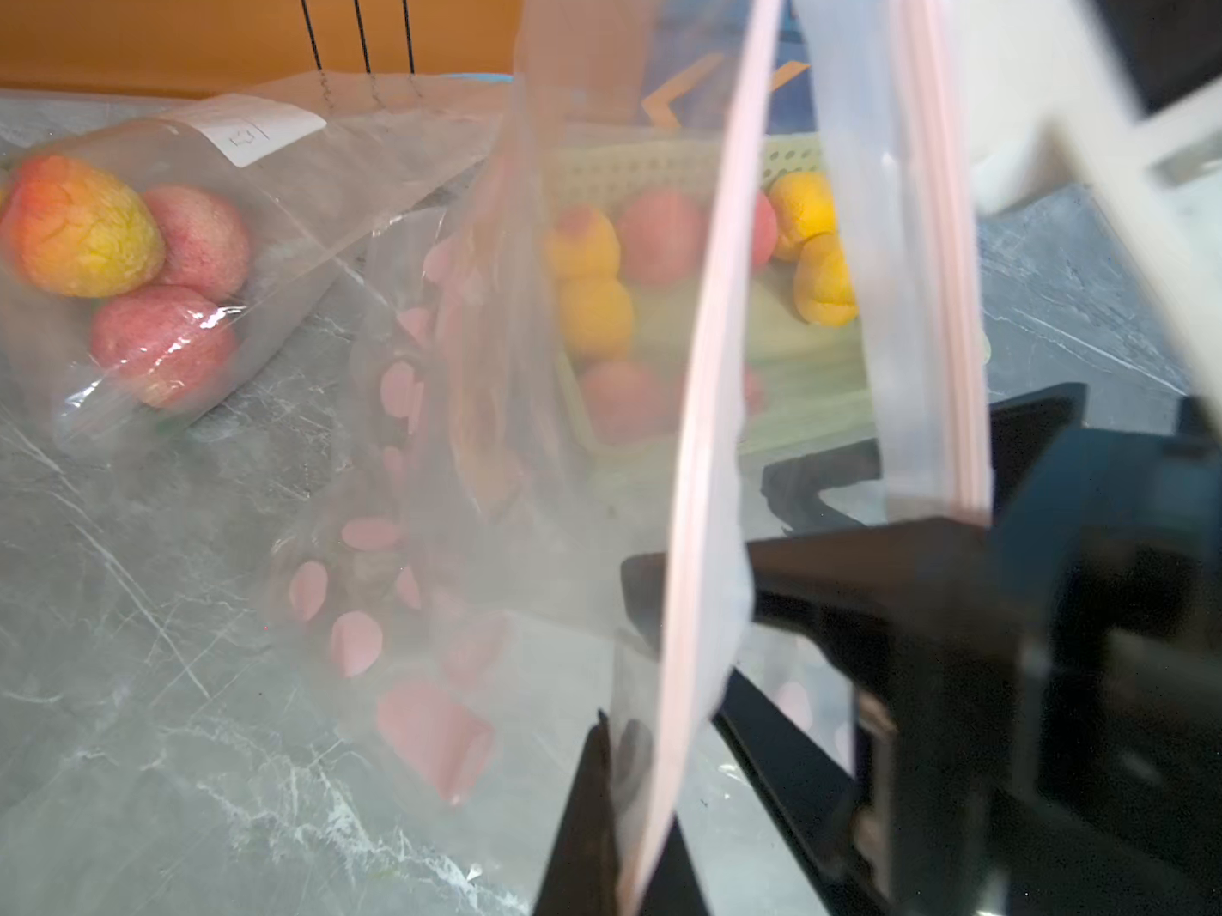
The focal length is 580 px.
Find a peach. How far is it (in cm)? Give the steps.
Position in the image: (76, 233)
Endpoints: (54, 292), (107, 172)
Span in the image = √((107 − 54)² + (292 − 172)²) = 131 px
Real span ≈ 6.1 cm
Distance from the camera = focal length × real span ÷ span in the image = 580 × 6.1 ÷ 131 = 27.0 cm
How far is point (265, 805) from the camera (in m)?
0.278
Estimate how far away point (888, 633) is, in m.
0.072
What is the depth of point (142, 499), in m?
0.326
